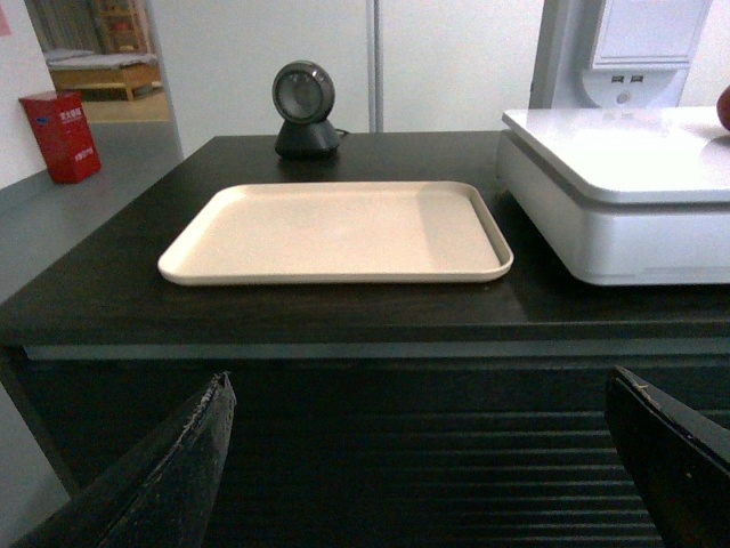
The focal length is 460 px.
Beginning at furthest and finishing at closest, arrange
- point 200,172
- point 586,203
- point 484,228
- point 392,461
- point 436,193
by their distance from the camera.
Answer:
point 200,172, point 436,193, point 484,228, point 392,461, point 586,203

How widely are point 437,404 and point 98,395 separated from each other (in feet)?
0.890

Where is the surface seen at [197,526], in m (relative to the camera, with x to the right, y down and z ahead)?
(-0.034, 0.046, 0.086)

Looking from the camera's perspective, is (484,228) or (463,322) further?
(484,228)

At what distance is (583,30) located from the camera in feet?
1.843

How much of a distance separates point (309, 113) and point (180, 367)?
0.458m

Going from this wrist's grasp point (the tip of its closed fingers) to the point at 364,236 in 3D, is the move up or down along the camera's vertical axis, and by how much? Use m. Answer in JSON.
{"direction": "up", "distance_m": 0.069}

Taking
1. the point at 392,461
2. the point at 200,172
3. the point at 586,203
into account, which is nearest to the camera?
the point at 586,203

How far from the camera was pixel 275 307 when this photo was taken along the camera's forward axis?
35.4 cm

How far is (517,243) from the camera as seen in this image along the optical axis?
1.425 ft

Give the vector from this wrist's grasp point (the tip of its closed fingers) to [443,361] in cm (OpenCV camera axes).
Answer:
(4.1, 3.6, 24.5)

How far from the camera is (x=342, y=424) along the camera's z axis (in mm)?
365

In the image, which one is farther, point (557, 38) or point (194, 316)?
point (557, 38)

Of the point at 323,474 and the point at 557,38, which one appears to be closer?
the point at 323,474

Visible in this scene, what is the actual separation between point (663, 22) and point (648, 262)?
385mm

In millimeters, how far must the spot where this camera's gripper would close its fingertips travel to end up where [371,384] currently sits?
254

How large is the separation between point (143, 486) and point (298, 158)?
2.214 ft

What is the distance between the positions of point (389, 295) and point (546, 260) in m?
0.147

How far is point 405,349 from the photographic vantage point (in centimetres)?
34.5

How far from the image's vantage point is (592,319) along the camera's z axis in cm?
32.9

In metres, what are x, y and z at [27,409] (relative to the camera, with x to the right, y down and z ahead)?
(-0.287, 0.103, 0.375)

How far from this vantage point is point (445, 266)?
39.7 cm

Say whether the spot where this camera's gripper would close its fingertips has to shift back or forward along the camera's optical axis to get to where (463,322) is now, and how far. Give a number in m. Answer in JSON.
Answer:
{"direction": "forward", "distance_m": 0.232}

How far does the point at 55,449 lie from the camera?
15.42 inches

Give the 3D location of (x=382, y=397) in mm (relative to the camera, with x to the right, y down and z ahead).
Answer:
(5, 88, 353)

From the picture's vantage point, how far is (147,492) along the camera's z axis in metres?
0.069

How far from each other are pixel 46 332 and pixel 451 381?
1.003 ft
